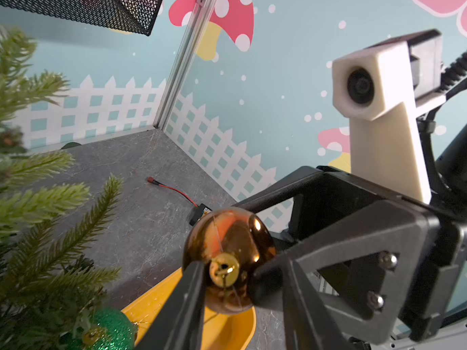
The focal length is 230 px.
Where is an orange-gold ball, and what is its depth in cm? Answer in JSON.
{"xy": [230, 241], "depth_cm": 10.1}
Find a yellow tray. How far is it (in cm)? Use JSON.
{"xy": [228, 331], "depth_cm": 43.6}
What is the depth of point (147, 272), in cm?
44.6
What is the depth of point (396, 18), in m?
0.485
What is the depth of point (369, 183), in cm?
14.9
